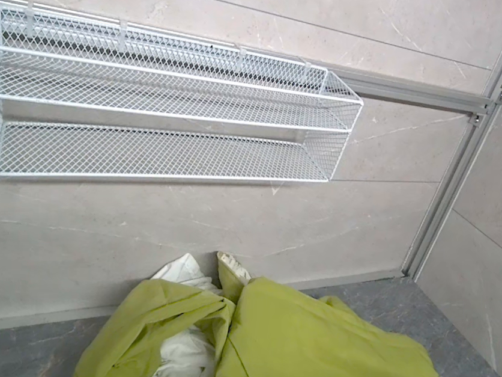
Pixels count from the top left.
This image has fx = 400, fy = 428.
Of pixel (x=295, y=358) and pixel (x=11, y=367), pixel (x=11, y=367) is lower.
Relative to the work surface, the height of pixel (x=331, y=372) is 2.9 in.
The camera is 20.8 in above the work surface.
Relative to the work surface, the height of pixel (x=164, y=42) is 16.3 in.
